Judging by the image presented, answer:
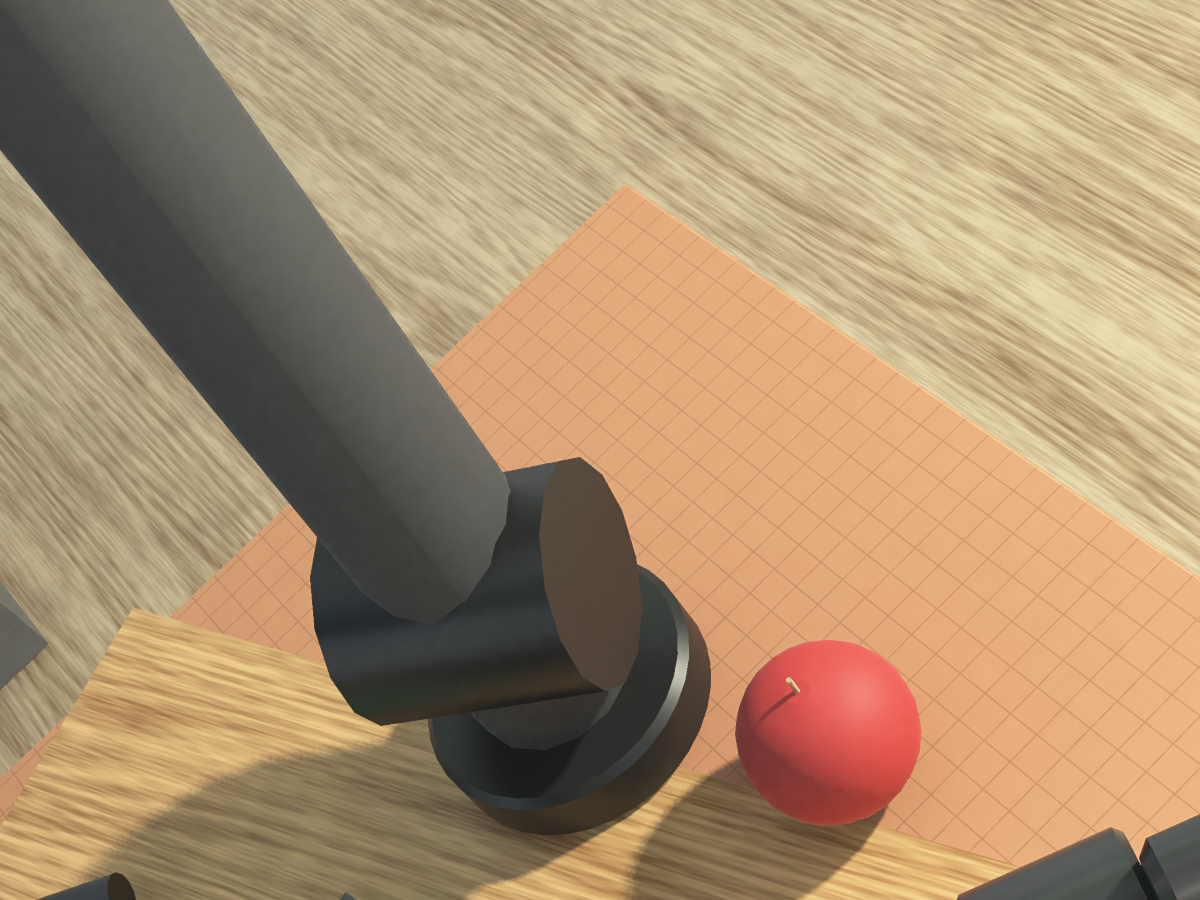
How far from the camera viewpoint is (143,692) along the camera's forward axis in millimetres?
1319

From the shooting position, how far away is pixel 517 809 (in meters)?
1.125

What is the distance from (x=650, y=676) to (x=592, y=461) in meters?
0.176

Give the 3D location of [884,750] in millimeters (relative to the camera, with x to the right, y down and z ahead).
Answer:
(122, 129, 1032)

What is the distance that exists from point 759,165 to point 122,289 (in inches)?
53.88

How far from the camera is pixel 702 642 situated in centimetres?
116.1

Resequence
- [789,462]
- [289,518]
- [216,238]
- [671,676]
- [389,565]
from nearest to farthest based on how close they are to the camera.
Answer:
1. [216,238]
2. [389,565]
3. [671,676]
4. [789,462]
5. [289,518]

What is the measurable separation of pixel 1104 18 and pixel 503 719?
4.122ft

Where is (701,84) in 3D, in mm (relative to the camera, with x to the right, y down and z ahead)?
(98, -354, 2332)

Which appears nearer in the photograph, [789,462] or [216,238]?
[216,238]

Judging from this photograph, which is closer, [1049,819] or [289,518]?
[1049,819]

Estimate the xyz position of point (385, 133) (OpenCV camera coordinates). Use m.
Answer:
(-0.223, -0.329, 2.500)

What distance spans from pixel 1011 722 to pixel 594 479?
21.7 centimetres

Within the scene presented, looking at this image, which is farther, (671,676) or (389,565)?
(671,676)

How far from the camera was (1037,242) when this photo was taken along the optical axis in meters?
2.036

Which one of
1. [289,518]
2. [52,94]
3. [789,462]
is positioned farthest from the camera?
[289,518]

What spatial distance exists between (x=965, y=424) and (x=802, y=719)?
0.217 meters

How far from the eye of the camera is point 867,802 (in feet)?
3.414

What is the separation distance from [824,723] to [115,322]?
1.623 m

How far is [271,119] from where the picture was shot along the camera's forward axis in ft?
8.524

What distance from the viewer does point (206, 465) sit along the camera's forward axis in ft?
7.637

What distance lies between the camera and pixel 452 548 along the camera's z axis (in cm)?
102.7

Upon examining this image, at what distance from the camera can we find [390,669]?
42.03 inches
